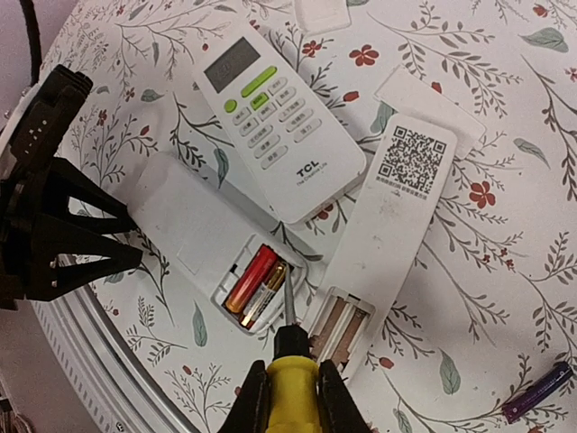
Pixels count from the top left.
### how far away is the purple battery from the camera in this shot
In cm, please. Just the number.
11

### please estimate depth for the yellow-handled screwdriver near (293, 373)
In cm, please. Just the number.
8

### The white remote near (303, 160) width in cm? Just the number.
5

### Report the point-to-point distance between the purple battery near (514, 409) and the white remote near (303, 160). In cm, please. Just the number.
18

